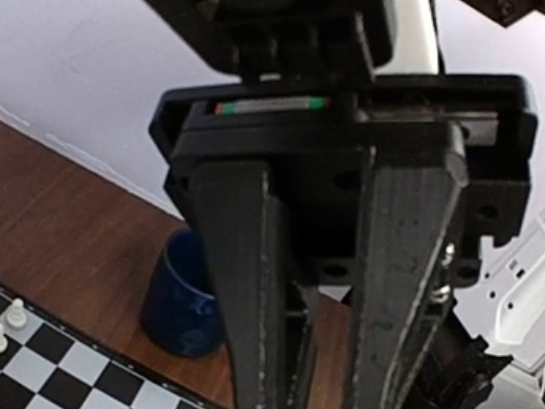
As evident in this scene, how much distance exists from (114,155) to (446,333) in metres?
0.47

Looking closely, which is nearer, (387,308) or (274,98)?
(387,308)

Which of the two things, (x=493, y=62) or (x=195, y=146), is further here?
(x=493, y=62)

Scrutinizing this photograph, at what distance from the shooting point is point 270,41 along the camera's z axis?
8.7 centimetres

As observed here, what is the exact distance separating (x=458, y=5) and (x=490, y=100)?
471 millimetres

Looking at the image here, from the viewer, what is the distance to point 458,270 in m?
0.15

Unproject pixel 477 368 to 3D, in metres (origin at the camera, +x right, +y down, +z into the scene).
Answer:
(0.169, 0.134, 0.401)

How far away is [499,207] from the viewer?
13.8cm

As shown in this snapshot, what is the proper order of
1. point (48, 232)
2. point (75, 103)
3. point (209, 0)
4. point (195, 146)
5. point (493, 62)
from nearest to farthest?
point (209, 0)
point (195, 146)
point (48, 232)
point (493, 62)
point (75, 103)

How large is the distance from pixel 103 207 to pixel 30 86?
23.2 cm

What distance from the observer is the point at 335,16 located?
0.08 meters

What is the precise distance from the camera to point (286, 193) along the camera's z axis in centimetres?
13.1

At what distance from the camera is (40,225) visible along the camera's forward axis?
51.1 centimetres

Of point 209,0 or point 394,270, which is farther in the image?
point 394,270

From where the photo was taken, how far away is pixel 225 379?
18.01 inches

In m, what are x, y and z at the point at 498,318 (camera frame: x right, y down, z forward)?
(0.180, 0.090, 0.392)

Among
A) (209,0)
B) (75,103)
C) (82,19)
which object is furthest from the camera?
(75,103)

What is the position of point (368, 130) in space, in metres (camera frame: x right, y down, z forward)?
(0.022, -0.017, 0.119)

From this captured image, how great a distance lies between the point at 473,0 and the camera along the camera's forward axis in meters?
0.19

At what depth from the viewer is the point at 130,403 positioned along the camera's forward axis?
0.38m

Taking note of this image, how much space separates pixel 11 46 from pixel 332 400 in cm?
59.8

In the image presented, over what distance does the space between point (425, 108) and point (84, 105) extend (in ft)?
2.01

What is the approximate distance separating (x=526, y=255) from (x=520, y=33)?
27.3 cm
